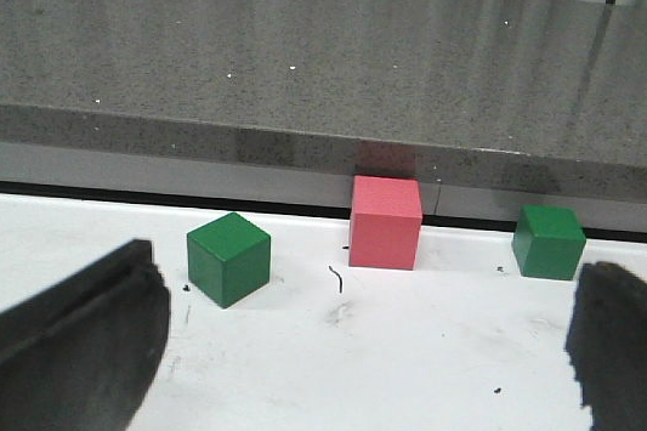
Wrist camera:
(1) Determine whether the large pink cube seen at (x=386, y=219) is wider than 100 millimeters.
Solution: no
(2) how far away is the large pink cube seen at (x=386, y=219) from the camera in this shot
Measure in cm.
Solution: It's about 51.2 centimeters away.
